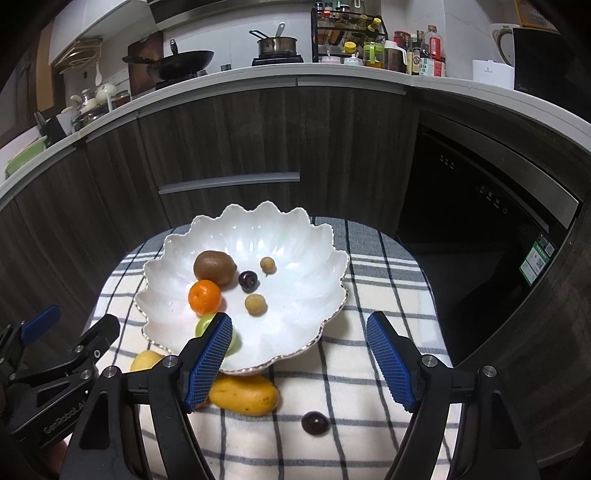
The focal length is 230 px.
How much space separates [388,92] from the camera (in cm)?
55.6

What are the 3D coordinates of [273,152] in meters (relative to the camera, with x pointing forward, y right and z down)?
(0.720, -0.086, -0.347)

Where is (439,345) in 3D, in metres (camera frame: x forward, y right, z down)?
(0.244, 0.187, 0.121)

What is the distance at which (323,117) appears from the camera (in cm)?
63.4

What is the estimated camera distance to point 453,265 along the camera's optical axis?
20.29 inches

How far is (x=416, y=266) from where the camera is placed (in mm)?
353

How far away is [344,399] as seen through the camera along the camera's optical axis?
0.688 ft

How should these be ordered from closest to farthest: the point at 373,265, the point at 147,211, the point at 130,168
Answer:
the point at 373,265, the point at 130,168, the point at 147,211

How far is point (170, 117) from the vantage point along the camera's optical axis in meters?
0.60

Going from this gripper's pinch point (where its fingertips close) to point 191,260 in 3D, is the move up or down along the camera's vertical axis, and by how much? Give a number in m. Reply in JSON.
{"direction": "up", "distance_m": 0.026}

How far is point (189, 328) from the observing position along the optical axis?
271mm

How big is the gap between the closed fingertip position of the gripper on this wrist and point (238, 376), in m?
0.14

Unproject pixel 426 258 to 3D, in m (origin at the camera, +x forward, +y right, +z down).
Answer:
(0.672, 0.422, 0.013)

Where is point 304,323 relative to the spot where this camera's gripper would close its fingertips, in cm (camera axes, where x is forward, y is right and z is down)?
(13.9, 0.6, 4.7)

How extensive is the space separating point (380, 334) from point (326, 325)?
19.6 centimetres

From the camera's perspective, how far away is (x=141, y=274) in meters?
0.36

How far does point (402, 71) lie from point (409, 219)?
25.77 inches

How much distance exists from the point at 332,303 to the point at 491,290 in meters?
0.39

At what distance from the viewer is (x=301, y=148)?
0.71 m

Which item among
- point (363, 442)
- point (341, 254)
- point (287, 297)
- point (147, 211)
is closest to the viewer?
point (363, 442)

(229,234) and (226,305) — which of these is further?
(229,234)

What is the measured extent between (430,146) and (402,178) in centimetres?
22.7

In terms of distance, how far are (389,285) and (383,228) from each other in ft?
2.19

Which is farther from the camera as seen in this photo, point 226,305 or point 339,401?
point 226,305

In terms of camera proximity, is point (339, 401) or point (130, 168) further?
point (130, 168)

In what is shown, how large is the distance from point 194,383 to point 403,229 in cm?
90.7

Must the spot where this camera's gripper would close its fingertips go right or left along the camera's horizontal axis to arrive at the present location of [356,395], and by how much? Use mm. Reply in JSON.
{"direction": "right", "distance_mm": 63}
